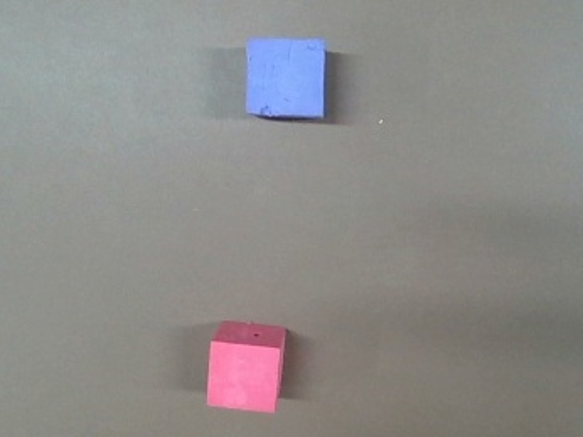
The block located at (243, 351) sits 0.553 metres from the camera.
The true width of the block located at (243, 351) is 0.062 metres.
